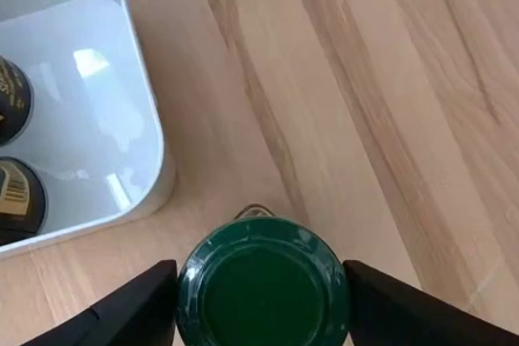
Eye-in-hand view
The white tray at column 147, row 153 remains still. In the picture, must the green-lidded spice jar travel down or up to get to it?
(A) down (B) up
(B) up
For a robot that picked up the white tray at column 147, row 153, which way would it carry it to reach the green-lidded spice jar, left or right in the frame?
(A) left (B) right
(B) right
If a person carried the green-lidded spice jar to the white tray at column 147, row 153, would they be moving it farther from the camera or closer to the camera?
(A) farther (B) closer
(A) farther
